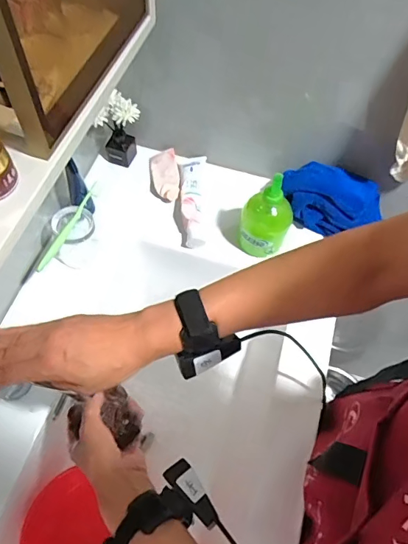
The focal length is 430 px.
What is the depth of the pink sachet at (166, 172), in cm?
82.1
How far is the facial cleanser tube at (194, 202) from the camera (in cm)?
79.0
